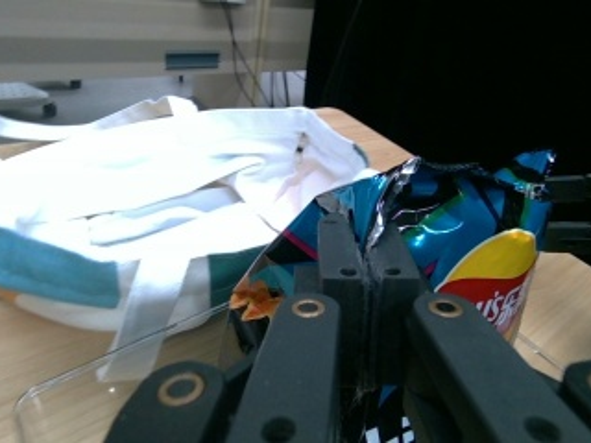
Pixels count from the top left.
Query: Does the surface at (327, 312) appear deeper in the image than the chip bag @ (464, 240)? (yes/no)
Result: no
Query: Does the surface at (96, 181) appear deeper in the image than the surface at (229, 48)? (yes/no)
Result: no
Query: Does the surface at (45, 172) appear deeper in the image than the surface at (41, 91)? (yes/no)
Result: no
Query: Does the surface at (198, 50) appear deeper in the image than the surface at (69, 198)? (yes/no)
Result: yes
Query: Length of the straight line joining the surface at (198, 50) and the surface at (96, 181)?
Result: approximately 127.3 cm
